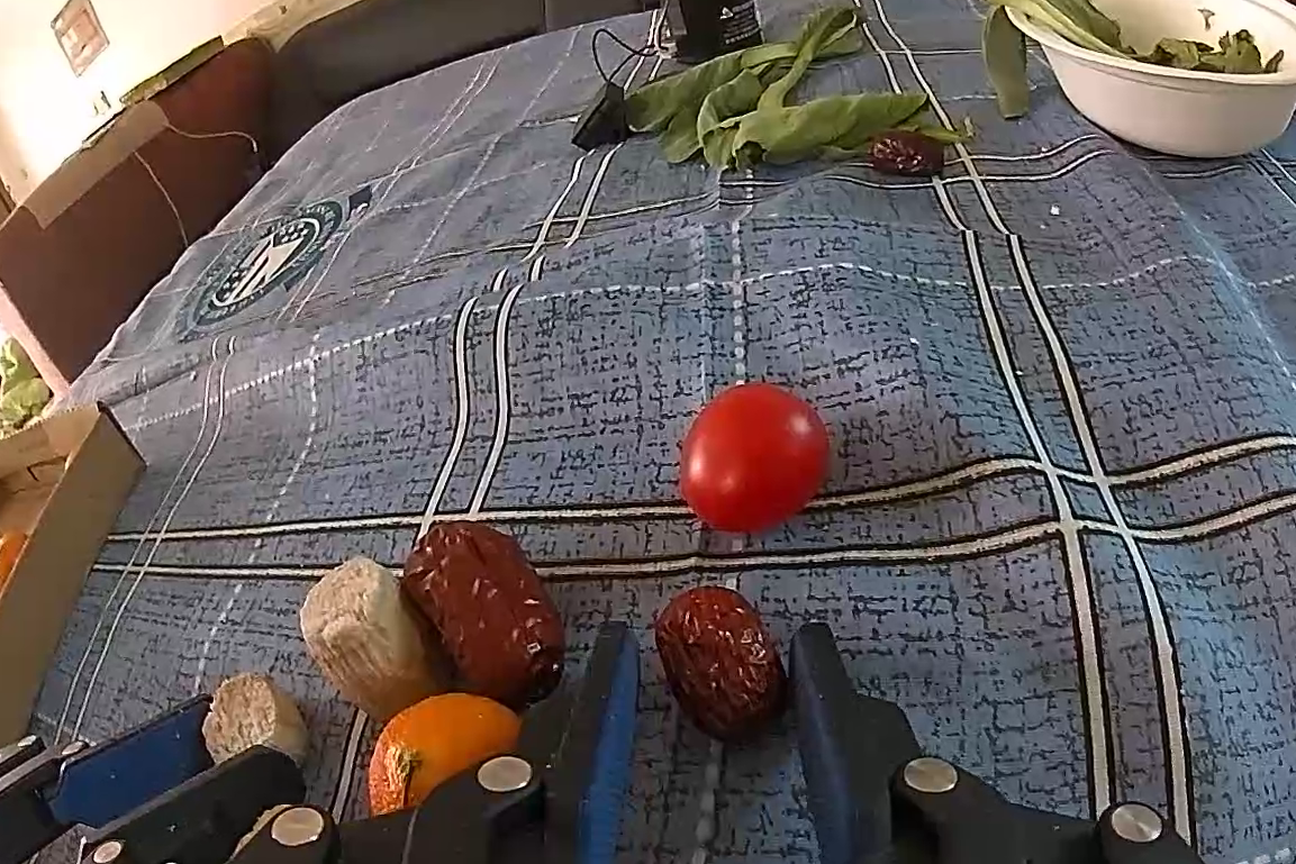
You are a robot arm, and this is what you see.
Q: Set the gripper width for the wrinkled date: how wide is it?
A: 2.1 cm or so.
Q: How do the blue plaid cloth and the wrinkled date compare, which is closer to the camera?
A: The wrinkled date is closer.
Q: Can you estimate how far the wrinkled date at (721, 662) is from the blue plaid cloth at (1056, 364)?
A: approx 11.1 cm
